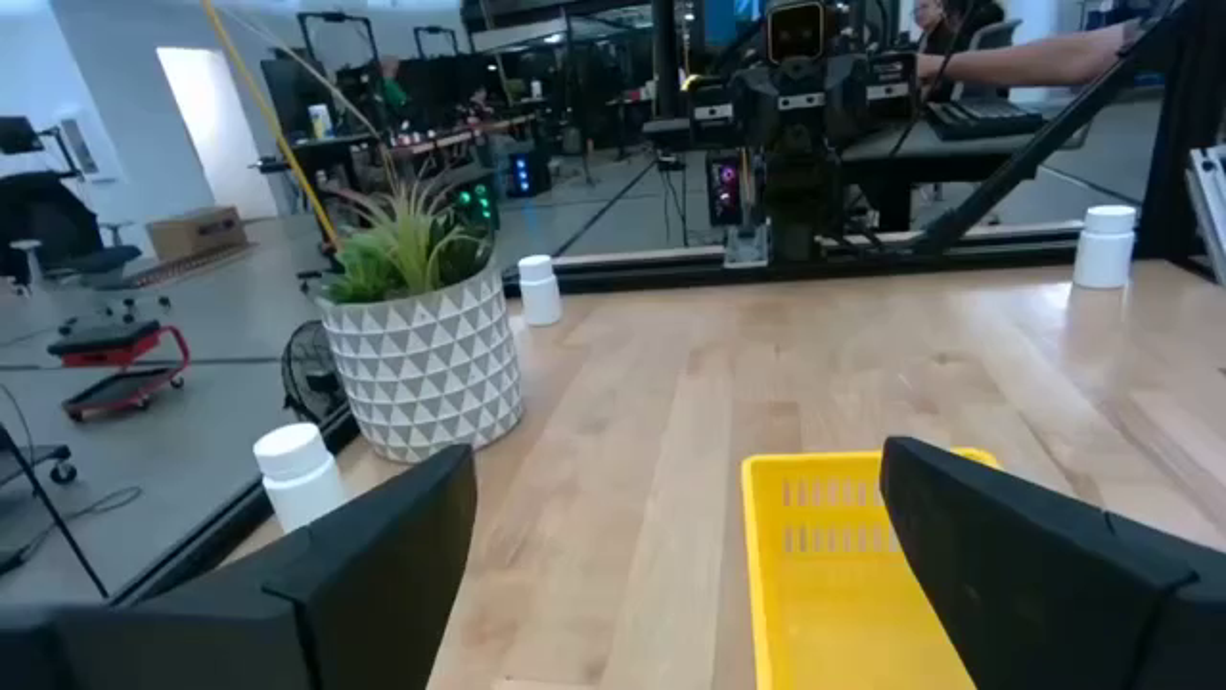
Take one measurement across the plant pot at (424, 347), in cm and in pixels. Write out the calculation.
Actual size ≈ 12.1 cm
Edge pixels: (345, 387), (513, 347)
Size in pixels = √((513 − 345)² + (387 − 347)²) = 173 px
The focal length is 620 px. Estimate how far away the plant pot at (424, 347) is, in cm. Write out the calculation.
Distance = focal length × actual size ÷ size in pixels = 620 × 12.1 ÷ 173 = 43.4 cm
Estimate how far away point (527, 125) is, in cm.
456.4
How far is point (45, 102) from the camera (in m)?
4.22
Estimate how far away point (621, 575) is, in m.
0.32
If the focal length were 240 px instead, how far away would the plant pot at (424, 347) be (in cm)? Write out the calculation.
Distance = focal length × actual size ÷ size in pixels = 240 × 12.1 ÷ 173 = 16.8 cm
